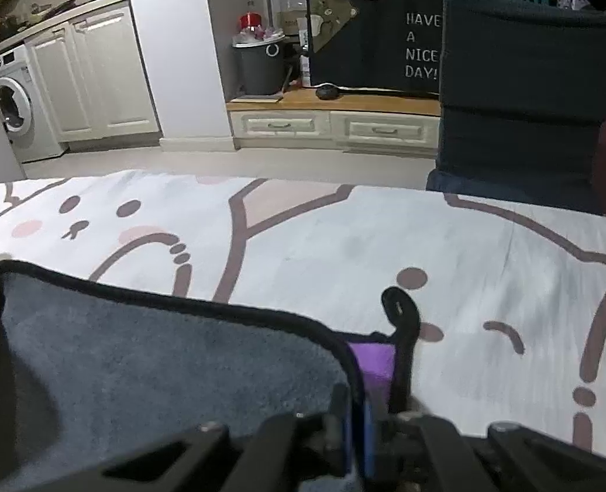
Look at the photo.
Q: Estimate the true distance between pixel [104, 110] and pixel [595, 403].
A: About 2.68 m
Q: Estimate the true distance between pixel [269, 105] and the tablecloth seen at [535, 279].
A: About 1.87 m
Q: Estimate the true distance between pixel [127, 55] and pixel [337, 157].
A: About 1.25 m
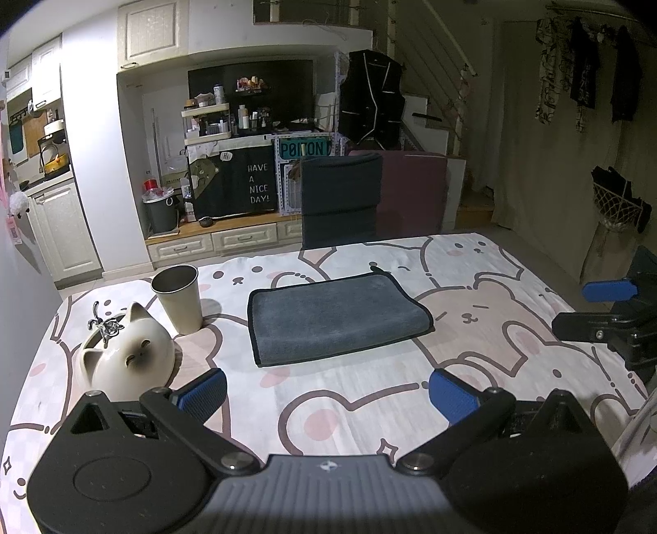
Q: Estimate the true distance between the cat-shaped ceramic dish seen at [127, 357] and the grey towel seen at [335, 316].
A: About 0.34 m
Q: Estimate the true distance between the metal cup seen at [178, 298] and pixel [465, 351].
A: About 0.49 m
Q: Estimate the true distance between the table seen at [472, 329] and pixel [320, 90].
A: About 2.22 m
